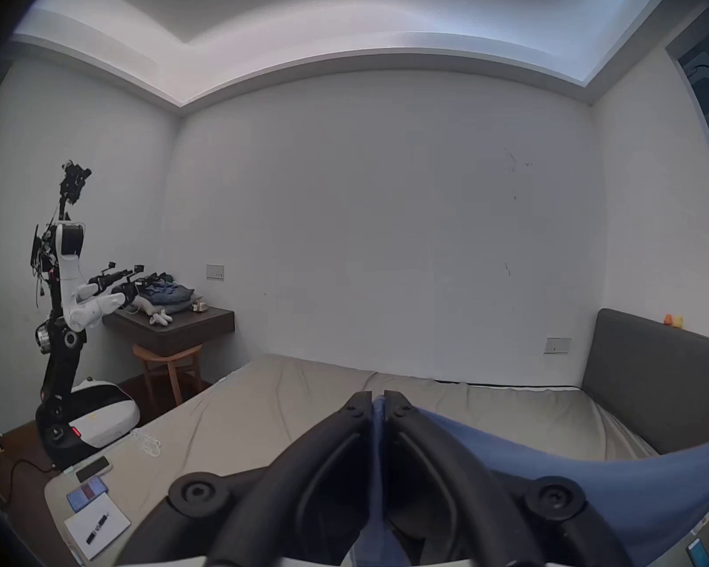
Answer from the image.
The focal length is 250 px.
Input: Please tell me the depth of the spot at pixel <394, 232> as seen from the camera.
Output: 1.26 meters
Input: what depth is the spot at pixel <473, 265> at
Output: 1.18 meters
Input: What's the camera's distance to the spot at pixel <271, 389>?
Output: 1.08 meters
Input: Okay, the spot at pixel <219, 221> versus the spot at pixel <356, 149>: which one's closer to the camera?
Output: the spot at pixel <356, 149>
Input: Which of the spot at pixel <543, 99> or the spot at pixel <176, 170> is the shorter distance from the camera?
Output: the spot at pixel <543, 99>
